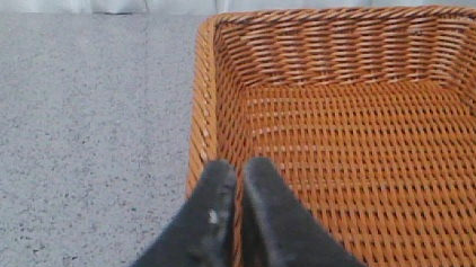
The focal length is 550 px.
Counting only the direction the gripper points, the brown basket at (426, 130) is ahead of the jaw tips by 26.2 centimeters.
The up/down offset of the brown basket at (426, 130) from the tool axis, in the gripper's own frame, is 11.1 centimeters down.
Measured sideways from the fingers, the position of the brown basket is 14.2 centimeters right.
